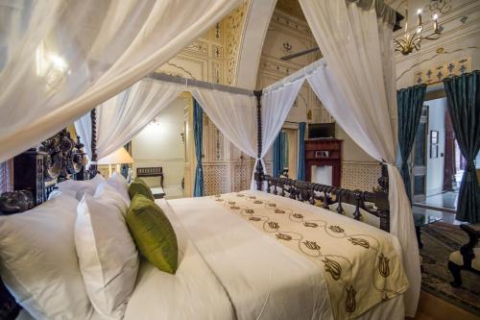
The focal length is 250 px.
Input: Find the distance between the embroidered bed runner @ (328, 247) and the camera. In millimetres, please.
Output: Depth: 1322 mm.
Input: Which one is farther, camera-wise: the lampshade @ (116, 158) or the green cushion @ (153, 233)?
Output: Probably the lampshade.
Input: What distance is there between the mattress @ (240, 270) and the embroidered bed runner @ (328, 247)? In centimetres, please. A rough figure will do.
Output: Roughly 52 cm.
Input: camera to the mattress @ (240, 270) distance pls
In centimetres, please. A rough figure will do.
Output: It's 112 cm away.
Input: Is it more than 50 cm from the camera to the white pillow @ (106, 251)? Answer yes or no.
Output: yes
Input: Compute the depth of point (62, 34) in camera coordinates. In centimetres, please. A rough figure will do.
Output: 81 cm.
